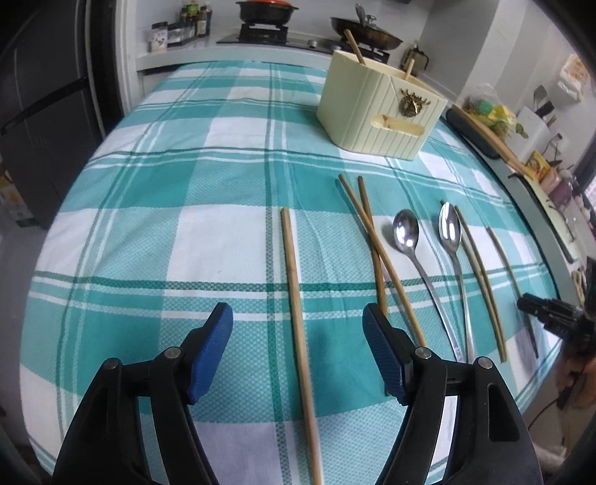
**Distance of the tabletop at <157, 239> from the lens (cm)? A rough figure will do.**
17

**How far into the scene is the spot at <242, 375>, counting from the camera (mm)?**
128

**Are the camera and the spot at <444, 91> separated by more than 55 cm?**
Yep

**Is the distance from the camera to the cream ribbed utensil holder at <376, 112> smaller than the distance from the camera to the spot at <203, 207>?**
Nope

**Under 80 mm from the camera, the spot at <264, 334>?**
Nope

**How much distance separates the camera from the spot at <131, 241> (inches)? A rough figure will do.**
6

